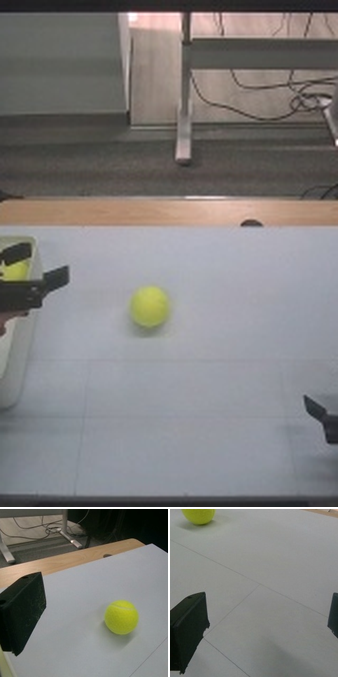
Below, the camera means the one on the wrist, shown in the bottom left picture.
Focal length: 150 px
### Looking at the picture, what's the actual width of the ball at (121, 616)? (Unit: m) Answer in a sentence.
A gripper closing on the ball at (121, 616) needs an opening of about 0.065m.

